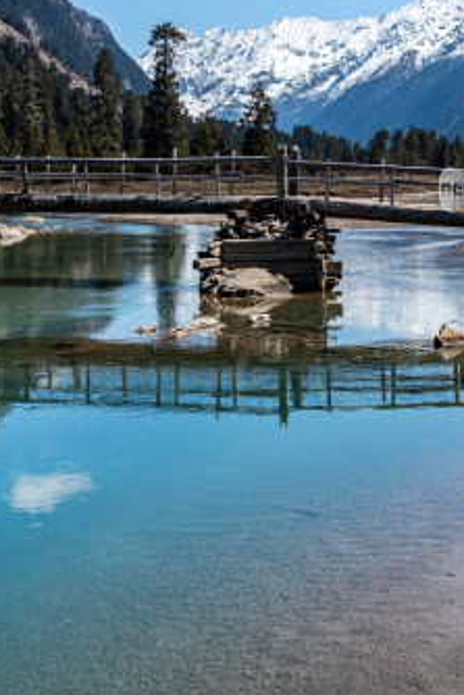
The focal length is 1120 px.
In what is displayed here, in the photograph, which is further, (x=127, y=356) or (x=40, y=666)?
(x=127, y=356)

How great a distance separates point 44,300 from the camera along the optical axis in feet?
130

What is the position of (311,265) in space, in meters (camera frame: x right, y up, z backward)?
(2.84, 2.98, -40.29)

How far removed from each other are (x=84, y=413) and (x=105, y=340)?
8420 mm

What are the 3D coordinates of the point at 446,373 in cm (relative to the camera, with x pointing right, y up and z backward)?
(468, -53, -2489)

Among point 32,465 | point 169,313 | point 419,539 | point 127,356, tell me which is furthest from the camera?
point 169,313

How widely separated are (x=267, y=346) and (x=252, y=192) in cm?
4461

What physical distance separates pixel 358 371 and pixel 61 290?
2002cm

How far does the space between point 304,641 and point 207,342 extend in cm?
1920

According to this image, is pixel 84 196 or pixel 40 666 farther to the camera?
pixel 84 196

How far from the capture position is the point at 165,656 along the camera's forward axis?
34.3 feet

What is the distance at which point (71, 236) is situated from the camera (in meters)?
73.8

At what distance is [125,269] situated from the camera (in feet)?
166

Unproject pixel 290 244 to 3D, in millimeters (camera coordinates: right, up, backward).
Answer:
(2111, 3754, -40513)

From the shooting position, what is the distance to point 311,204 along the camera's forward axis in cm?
4070

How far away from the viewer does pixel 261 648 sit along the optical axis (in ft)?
34.6

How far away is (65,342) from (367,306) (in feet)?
36.9

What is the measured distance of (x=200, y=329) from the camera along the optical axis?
3132 centimetres

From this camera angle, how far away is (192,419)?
69.8 ft

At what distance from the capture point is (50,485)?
16683 mm

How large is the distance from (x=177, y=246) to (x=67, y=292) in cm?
2198

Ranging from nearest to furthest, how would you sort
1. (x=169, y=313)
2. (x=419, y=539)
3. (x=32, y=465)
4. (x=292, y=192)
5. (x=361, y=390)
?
1. (x=419, y=539)
2. (x=32, y=465)
3. (x=361, y=390)
4. (x=169, y=313)
5. (x=292, y=192)

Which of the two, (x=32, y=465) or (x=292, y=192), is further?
(x=292, y=192)
